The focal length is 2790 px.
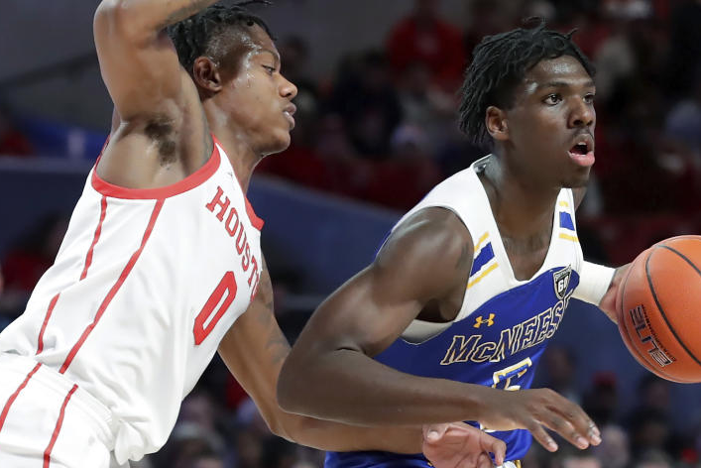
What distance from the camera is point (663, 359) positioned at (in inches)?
296

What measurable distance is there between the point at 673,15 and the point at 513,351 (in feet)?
48.3

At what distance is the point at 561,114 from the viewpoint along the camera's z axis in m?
7.06

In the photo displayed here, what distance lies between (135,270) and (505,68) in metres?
1.50

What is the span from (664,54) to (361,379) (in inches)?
632

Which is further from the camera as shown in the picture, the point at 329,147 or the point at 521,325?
the point at 329,147

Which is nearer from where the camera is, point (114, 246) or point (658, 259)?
point (114, 246)

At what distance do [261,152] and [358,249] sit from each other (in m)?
12.8

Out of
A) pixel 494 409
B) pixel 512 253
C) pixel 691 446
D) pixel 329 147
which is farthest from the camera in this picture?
pixel 329 147

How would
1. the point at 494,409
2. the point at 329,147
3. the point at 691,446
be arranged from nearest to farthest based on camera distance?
the point at 494,409 → the point at 691,446 → the point at 329,147

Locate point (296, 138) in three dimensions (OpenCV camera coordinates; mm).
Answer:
(-415, -741, 21580)

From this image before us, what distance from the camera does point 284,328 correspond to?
59.4 feet

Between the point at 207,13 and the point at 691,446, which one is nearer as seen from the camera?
the point at 207,13

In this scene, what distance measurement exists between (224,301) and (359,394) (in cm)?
60

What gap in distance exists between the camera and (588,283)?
26.4 ft

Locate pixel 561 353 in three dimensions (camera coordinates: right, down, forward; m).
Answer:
(1.31, 0.74, 17.23)

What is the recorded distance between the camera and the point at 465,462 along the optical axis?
632cm

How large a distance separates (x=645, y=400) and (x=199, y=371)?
10.5 m

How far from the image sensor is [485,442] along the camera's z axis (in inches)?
245

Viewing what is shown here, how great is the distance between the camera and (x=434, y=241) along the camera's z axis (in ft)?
21.9

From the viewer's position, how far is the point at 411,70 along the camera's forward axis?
22390mm

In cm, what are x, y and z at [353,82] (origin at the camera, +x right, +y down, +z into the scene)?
(2, -120, 2204)

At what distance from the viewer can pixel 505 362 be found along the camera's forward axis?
23.9 feet
